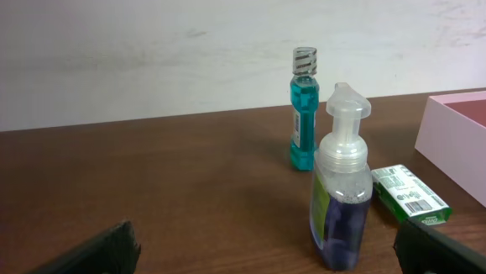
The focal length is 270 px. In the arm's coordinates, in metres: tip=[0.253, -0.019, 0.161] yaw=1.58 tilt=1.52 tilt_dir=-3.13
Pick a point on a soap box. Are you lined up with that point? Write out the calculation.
Soap box: at (407, 196)
Where the gripper would land, going straight down: below the image
Error right in the image ≈ 0.160 m
Error up in the image ≈ 0.184 m
Image right, in the arm's axes = (cos(yaw), sin(yaw)) = (cos(1.58), sin(1.58)) = (-0.009, 1.000)
Image up, in the arm's axes = (-sin(yaw), cos(yaw)) = (-1.000, -0.009)
Move = error right · image right + error up · image up = 0.160 · (-0.009, 1.000) + 0.184 · (-1.000, -0.009) = (-0.185, 0.158) m
New position = tip + move = (0.253, -0.019) + (-0.185, 0.158) = (0.068, 0.139) m
Distance to move = √((-0.185)² + 0.158²) = 0.243 m
Lined up (within 0.02 m)? 0.243 ≥ 0.02, so no
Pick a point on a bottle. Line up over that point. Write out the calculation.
Bottle: at (342, 192)
Where the gripper would land, going straight down: below the image
Error right in the image ≈ 0.059 m
Error up in the image ≈ 0.112 m
Image right, in the arm's axes = (cos(yaw), sin(yaw)) = (cos(1.58), sin(1.58)) = (-0.009, 1.000)
Image up, in the arm's axes = (-sin(yaw), cos(yaw)) = (-1.000, -0.009)
Move = error right · image right + error up · image up = 0.059 · (-0.009, 1.000) + 0.112 · (-1.000, -0.009) = (-0.113, 0.058) m
New position = tip + move = (0.253, -0.019) + (-0.113, 0.058) = (0.140, 0.039) m
Distance to move = √((-0.113)² + 0.058²) = 0.127 m
Lined up to begin with (within 0.02 m)? 0.127 ≥ 0.02, so no
